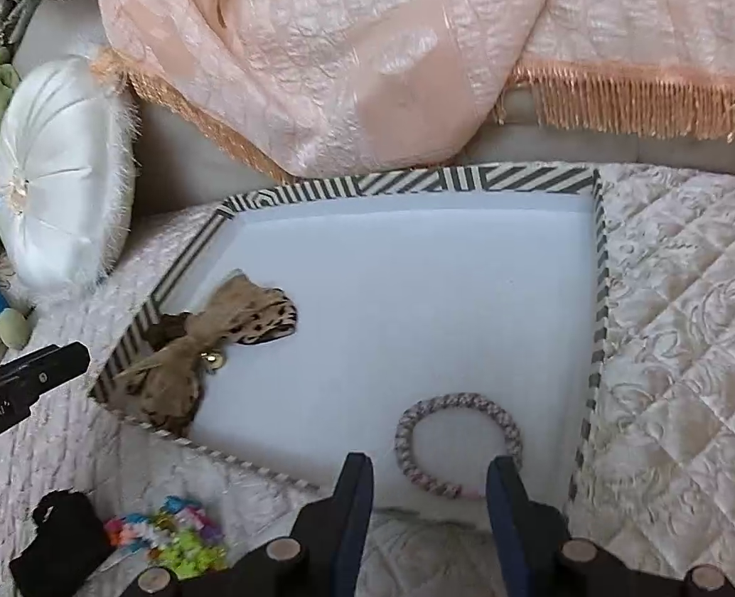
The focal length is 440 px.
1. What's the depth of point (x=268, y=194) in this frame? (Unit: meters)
Around 0.385 meters.
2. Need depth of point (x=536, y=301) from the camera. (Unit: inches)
Around 9.1 inches.
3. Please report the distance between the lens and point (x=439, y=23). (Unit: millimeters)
Around 276 millimeters.
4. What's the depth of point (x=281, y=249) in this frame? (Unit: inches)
Around 14.4 inches.
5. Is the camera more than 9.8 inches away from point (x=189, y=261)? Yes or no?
Yes.
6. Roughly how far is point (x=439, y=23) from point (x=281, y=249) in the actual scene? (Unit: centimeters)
Around 22.3 centimeters.
